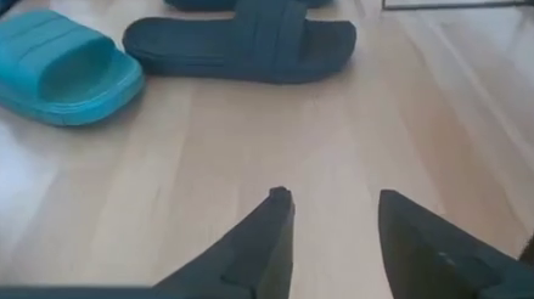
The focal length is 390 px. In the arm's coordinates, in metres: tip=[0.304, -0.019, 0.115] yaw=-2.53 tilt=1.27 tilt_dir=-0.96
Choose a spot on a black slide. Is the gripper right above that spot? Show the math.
Black slide: pixel (265, 46)
Where the gripper would land: below the picture
Gap right in the picture: about -0.048 m
Gap up in the picture: about 0.279 m
Picture right, in the arm's axes = (cos(yaw), sin(yaw)) = (cos(-2.53), sin(-2.53)) = (-0.819, -0.574)
Picture up, in the arm's axes = (-sin(yaw), cos(yaw)) = (0.574, -0.819)
Move = gap right * picture right + gap up * picture up = -0.048 * (-0.819, -0.574) + 0.279 * (0.574, -0.819) = (0.199, -0.201) m
New position = tip + move = (0.304, -0.019) + (0.199, -0.201) = (0.503, -0.220) m
Length of the move = sqrt(0.199^2 + (-0.201)^2) = 0.283 m
Lined up (within 0.02 m)? 0.283 >= 0.02, so no
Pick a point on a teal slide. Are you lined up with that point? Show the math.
Teal slide: pixel (32, 61)
Where the gripper would land: below the picture
Gap right in the picture: about -0.240 m
Gap up in the picture: about 0.229 m
Picture right, in the arm's axes = (cos(yaw), sin(yaw)) = (cos(-2.53), sin(-2.53)) = (-0.819, -0.574)
Picture up, in the arm's axes = (-sin(yaw), cos(yaw)) = (0.574, -0.819)
Move = gap right * picture right + gap up * picture up = -0.240 * (-0.819, -0.574) + 0.229 * (0.574, -0.819) = (0.328, -0.050) m
New position = tip + move = (0.304, -0.019) + (0.328, -0.050) = (0.632, -0.069) m
Length of the move = sqrt(0.328^2 + (-0.050)^2) = 0.332 m
Lined up (within 0.02 m)? 0.332 >= 0.02, so no
